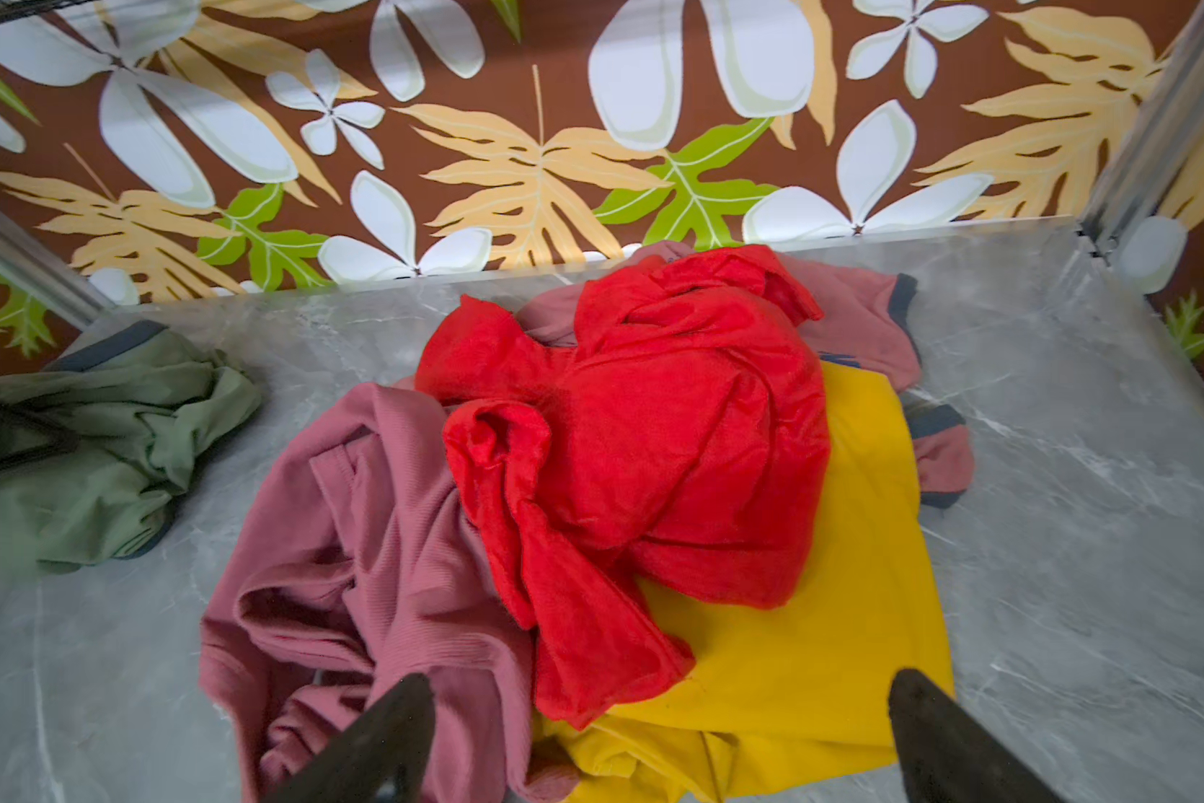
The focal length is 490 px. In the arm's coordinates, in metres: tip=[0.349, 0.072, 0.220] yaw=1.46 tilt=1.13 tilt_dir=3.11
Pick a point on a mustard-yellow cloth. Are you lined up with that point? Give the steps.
Mustard-yellow cloth: pixel (776, 716)
Going straight down, the gripper lands at: (717, 773)
Gap right in the image ≈ 0.031 m
Gap up in the image ≈ 0.022 m
Image right, in the arm's axes = (cos(yaw), sin(yaw)) = (cos(1.46), sin(1.46)) = (0.111, 0.994)
Image up, in the arm's axes = (-sin(yaw), cos(yaw)) = (-0.994, 0.111)
Move = gap right × image right + gap up × image up = 0.031 × (0.111, 0.994) + 0.022 × (-0.994, 0.111) = (-0.018, 0.033) m
New position = tip + move = (0.349, 0.072) + (-0.018, 0.033) = (0.331, 0.105) m
Length of the move = √((-0.018)² + 0.033²) = 0.038 m
Lined up (within 0.02 m)? 0.038 ≥ 0.02, so no
